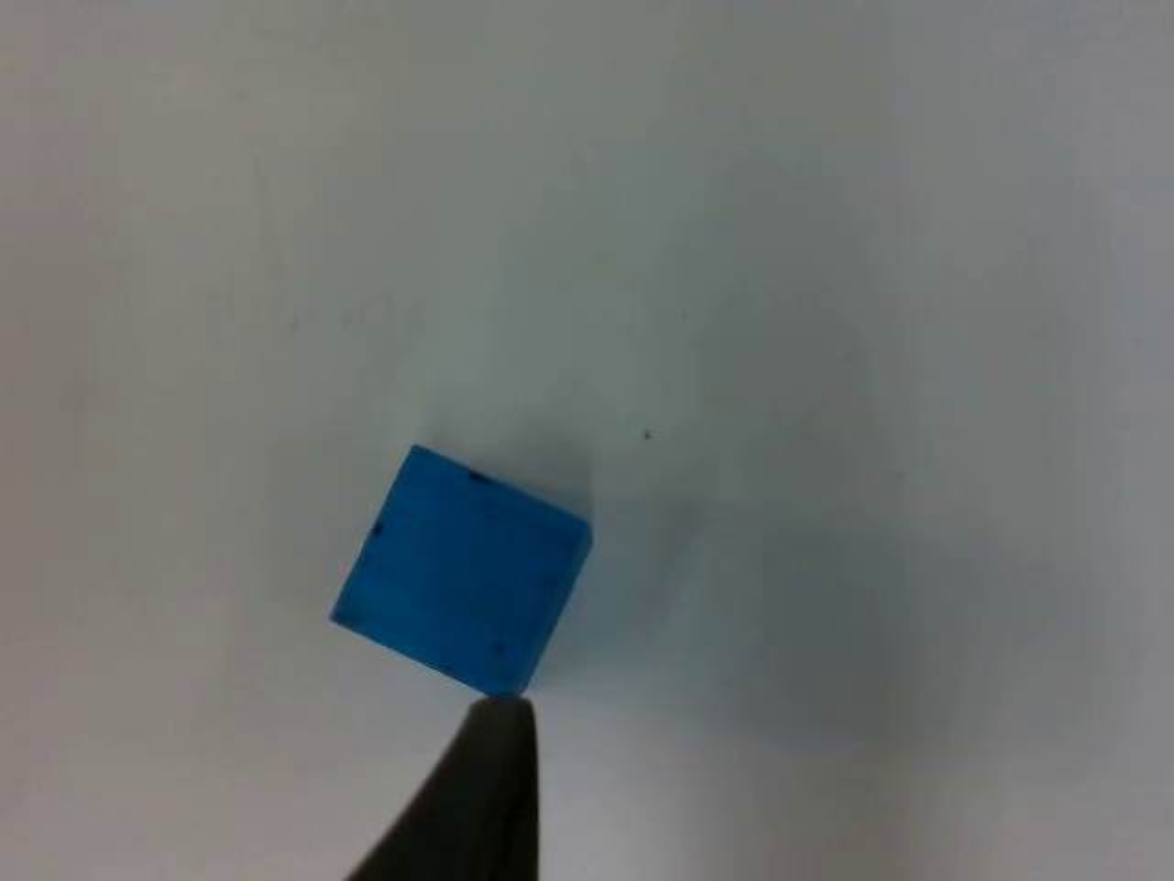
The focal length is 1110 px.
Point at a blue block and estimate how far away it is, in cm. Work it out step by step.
Location: (463, 577)
Endpoints: (371, 531), (558, 617)
Apparent size = √((558 − 371)² + (617 − 531)²) = 206 px
Physical size ≈ 5.2 cm
Depth = focal length × physical size ÷ apparent size = 1110 × 5.2 ÷ 206 = 28.0 cm
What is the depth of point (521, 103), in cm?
35.1
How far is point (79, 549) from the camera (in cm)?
33.8
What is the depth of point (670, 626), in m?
0.325
